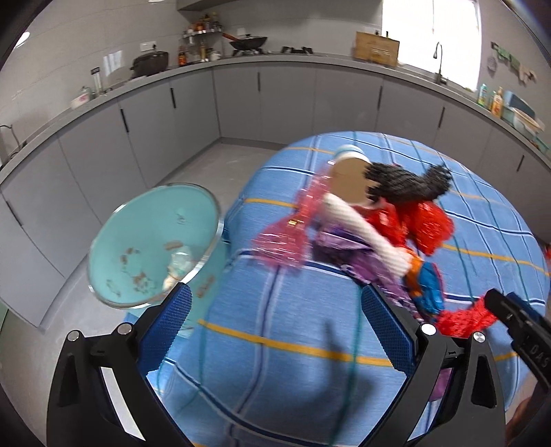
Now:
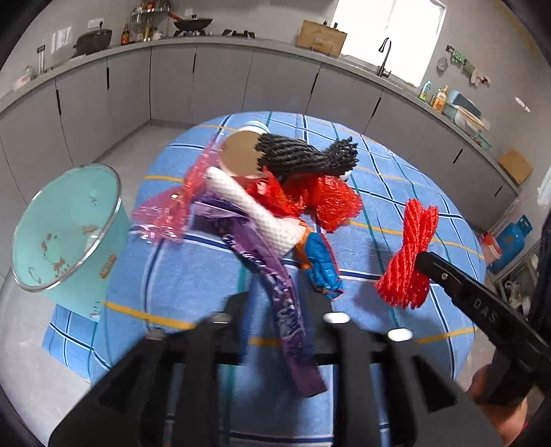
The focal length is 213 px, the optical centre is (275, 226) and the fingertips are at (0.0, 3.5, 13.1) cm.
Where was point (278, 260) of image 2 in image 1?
[399, 289]
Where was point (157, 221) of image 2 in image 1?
[277, 248]
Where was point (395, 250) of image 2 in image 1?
[480, 271]
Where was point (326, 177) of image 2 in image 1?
[425, 203]
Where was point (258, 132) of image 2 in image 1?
[364, 159]
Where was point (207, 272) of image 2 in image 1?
[328, 298]
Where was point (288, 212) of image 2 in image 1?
[399, 241]
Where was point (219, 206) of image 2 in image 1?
[348, 238]
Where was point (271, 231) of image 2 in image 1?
[395, 262]
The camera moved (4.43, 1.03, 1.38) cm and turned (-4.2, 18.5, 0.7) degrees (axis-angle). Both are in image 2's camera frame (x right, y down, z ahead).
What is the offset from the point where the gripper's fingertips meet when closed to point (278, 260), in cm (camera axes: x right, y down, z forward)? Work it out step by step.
Match in image 1: (399, 289)
Lens distortion: too large to triangulate
Depth ≈ 16.6 cm
Right of the camera = (x - centre x) · depth / focal length = (278 - 275) · 16.6 / 213 = 0.2 cm
Down from the camera = (y - centre y) · depth / focal length = (260 - 226) · 16.6 / 213 = 2.6 cm
Offset = (right, down, depth) - fingertips = (0.2, 2.6, 16.6) - (0.0, 3.5, 13.1) = (0.2, -0.9, 3.5) cm
Between the fingers? no
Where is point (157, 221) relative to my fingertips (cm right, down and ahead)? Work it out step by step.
Match in image 1: (277, 248)
Lens distortion: too large to triangulate
Depth ≈ 15.8 cm
Right of the camera ≈ -9.8 cm
Down from the camera ≈ -0.4 cm
Offset = (right, down, depth) - fingertips = (-9.8, -0.4, 15.8) - (0.0, 3.5, 13.1) = (-9.8, -3.9, 2.7) cm
Between the fingers? no
